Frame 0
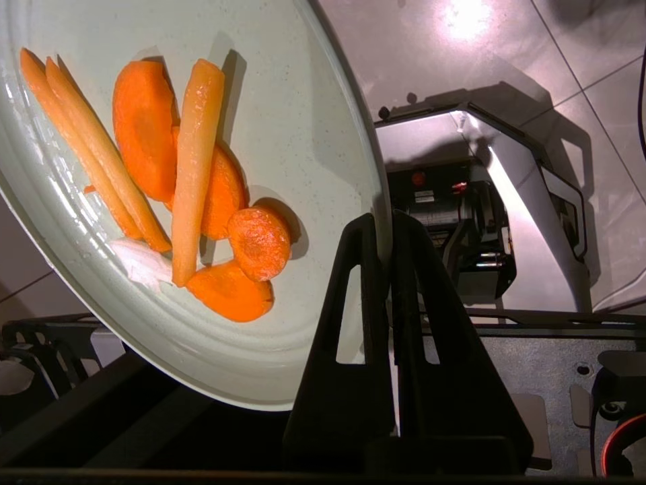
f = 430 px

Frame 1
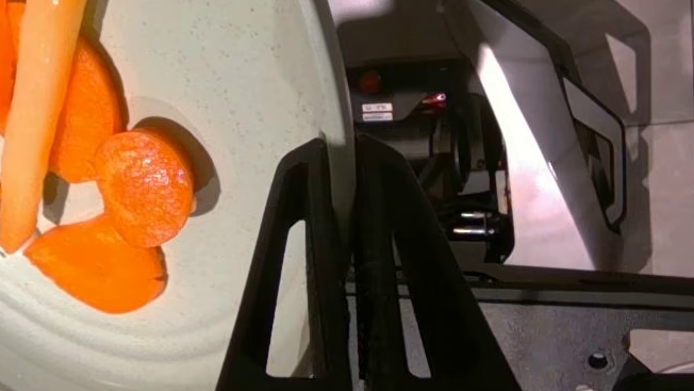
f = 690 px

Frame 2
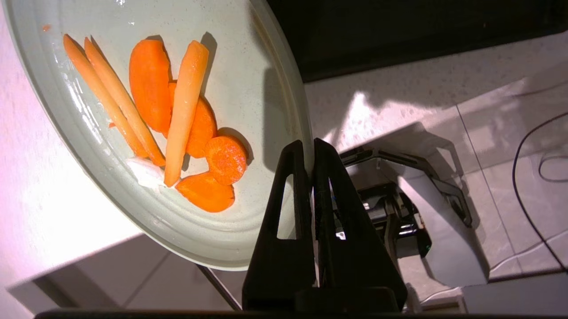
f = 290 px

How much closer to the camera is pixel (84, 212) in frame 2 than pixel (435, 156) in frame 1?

0.583 metres

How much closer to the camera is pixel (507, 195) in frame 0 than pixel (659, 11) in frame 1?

0.184 metres

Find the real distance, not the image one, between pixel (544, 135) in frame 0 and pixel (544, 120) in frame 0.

0.035 metres

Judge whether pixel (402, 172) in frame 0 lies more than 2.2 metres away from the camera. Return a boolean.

false

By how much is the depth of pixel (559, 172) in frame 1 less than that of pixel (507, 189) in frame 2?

0.193 metres

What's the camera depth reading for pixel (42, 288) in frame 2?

0.641 metres

